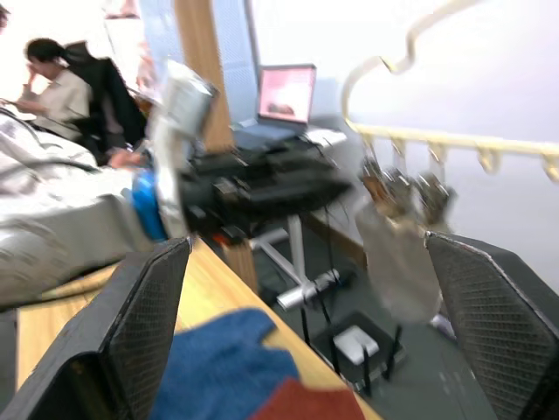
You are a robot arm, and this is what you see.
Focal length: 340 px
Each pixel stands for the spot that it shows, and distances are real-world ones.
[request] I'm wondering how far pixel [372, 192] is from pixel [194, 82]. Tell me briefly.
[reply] Somewhere around 152 millimeters.
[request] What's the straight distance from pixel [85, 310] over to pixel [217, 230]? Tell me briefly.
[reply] I'd say 148 millimeters.
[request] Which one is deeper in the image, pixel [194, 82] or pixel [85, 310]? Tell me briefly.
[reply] Pixel [194, 82] is further away.
